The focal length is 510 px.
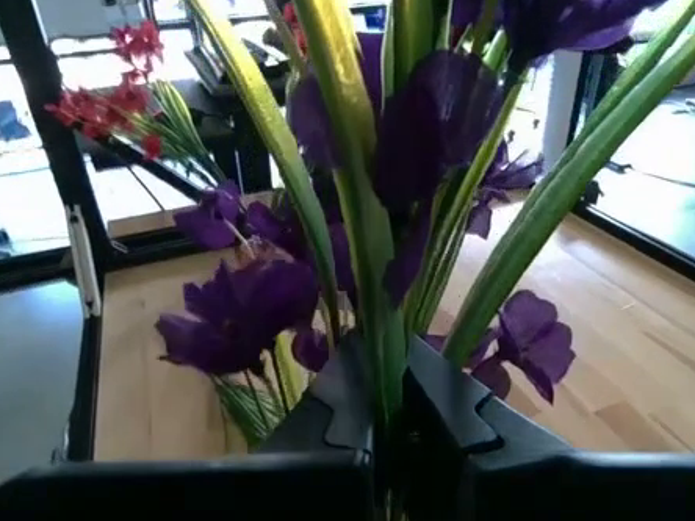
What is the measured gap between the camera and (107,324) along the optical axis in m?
0.629

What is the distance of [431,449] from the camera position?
0.238ft

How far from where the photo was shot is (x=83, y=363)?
1.861 ft

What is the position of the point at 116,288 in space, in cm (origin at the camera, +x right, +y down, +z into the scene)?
(-32.0, 3.9, 70.0)

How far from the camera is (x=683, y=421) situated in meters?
0.467

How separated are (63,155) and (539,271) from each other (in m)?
0.641

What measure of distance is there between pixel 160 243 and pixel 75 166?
16.8 cm

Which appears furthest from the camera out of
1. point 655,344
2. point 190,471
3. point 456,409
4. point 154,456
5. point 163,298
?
point 163,298

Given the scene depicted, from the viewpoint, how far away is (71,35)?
9.086ft

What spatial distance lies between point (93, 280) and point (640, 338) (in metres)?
0.671

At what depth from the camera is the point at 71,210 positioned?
672mm

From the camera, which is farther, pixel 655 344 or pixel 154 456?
pixel 655 344

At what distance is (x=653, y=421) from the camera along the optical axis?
46.8cm

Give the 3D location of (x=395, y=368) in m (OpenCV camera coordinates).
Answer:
(0.008, 0.019, 0.088)

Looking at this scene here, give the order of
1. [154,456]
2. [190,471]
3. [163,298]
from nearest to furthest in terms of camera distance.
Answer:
[190,471] < [154,456] < [163,298]

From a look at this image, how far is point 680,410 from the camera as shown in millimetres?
478

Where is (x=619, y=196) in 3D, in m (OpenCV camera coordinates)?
(1.556, -0.368, 2.917)

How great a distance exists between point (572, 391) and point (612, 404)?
0.037 meters

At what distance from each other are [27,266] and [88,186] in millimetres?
165

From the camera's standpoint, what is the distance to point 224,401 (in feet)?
1.655

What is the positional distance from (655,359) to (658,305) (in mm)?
105

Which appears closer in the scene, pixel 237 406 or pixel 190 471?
pixel 190 471

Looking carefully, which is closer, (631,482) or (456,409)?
(631,482)
